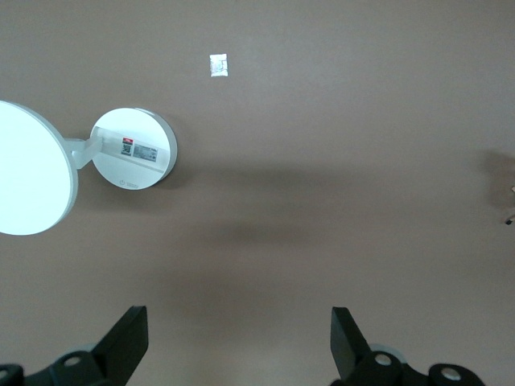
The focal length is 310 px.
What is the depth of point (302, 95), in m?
0.454
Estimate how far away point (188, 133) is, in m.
0.471
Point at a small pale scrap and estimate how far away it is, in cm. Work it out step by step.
Pixel: (219, 60)
Opposite edges: (218, 54), (219, 75)
Size in the image = sqrt((219 - 218)**2 + (75 - 54)**2) = 21 px
Physical size ~ 3.0 cm
Depth = focal length * physical size / size in the image = 310 * 3.0 / 21 = 44.3 cm
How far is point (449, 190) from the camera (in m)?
0.487
